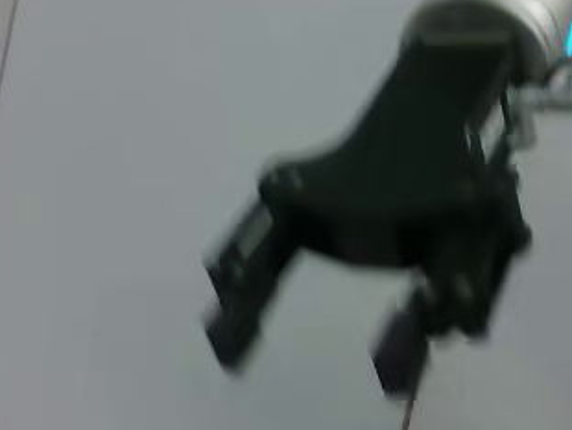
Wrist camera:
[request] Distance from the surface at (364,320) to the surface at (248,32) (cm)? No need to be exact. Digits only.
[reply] 24
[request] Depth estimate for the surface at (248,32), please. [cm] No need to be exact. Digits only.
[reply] 89
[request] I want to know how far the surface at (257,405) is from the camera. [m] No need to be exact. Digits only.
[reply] 0.86
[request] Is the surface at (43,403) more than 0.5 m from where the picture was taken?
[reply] Yes
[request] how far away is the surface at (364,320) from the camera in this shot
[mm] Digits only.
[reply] 852
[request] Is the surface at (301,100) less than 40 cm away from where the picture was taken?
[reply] No
